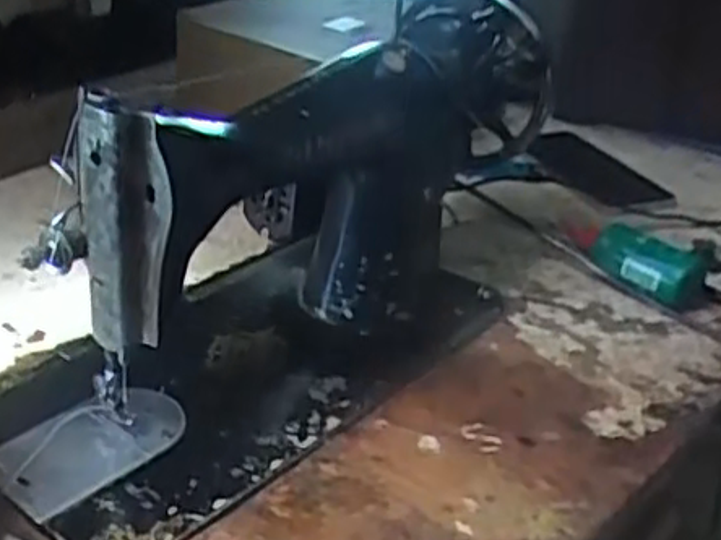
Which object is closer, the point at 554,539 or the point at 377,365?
the point at 554,539

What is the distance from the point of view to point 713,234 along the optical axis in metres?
0.83

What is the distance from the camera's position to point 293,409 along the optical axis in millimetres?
554

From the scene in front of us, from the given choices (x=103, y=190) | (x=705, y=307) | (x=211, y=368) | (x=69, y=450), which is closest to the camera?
(x=103, y=190)

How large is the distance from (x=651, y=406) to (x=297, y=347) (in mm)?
225

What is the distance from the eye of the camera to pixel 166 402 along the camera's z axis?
1.776ft

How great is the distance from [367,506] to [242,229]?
0.28 meters

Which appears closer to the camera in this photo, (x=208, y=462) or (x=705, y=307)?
(x=208, y=462)

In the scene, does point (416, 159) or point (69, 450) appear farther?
point (416, 159)

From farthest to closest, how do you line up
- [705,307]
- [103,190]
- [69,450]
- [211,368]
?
[705,307]
[211,368]
[69,450]
[103,190]

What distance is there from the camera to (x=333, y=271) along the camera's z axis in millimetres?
643

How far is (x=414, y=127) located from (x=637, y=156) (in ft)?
1.41

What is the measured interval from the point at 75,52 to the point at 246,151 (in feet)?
1.65

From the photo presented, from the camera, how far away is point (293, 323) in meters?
0.65

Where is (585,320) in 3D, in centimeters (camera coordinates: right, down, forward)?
(15.9, 3.6, 68.5)

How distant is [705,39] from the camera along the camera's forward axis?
109.0 centimetres

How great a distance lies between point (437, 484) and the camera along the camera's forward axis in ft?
1.68

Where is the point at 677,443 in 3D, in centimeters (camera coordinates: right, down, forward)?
(18.3, 10.1, 56.4)

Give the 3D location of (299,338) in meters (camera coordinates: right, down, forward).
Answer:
(-0.042, 0.047, 0.634)

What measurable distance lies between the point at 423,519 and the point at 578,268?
31.5 centimetres

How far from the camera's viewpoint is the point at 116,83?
100.1cm

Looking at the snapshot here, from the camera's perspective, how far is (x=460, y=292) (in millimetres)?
683

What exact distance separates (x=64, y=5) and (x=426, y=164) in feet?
1.57
